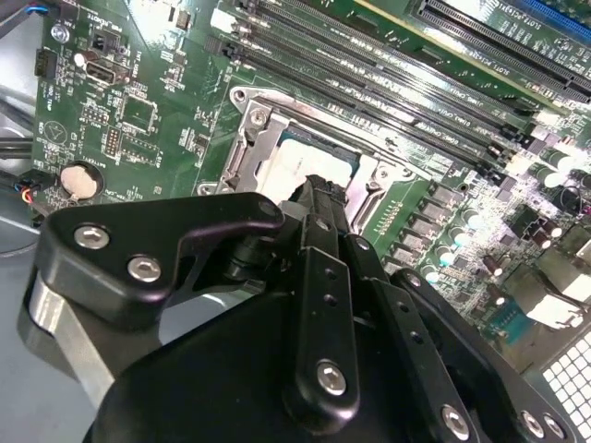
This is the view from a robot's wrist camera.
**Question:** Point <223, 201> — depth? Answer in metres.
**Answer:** around 0.101 m

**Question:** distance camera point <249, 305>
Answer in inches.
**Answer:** around 3.2 in

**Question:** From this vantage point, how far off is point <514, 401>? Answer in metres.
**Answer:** around 0.082 m

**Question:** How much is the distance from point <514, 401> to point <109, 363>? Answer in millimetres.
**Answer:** around 85 mm

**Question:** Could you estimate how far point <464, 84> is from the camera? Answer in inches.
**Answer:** around 6.6 in

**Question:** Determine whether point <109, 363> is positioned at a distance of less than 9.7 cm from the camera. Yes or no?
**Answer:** yes

